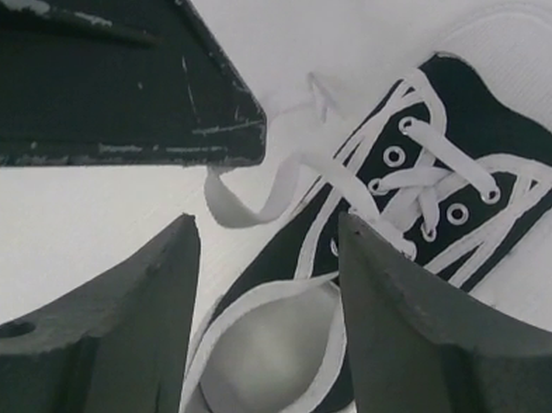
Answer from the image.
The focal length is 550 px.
Someone facing the camera is told to glance toward the black tongue. With 12 o'clock straight ahead, should they glance nearer 3 o'clock or 9 o'clock?
Answer:
9 o'clock
After a horizontal flip of this photo, the gripper would be on which side of the black tongue: left or right?
Answer:
right
Suppose you stand behind the camera facing the same way. Which shoulder, right or left, is the sneaker farther from?
Answer:
left
Rotating the image by a full turn, which half holds the sneaker, left or right?
Answer:
right
